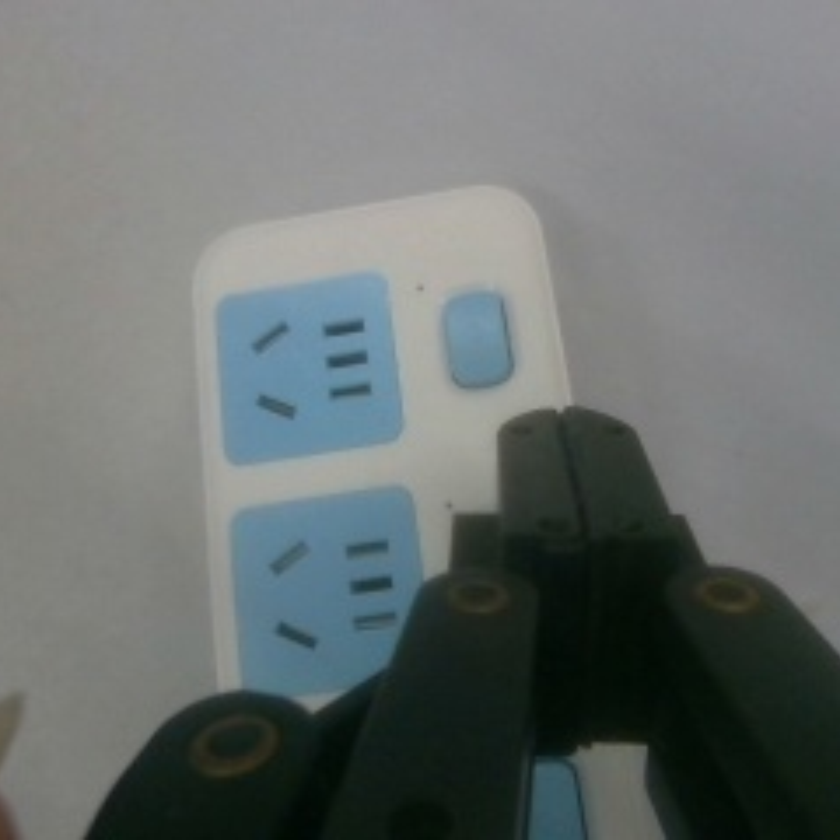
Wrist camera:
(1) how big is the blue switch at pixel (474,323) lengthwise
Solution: About 0.02 m.
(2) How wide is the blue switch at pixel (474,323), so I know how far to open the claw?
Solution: Something like 0.01 m.
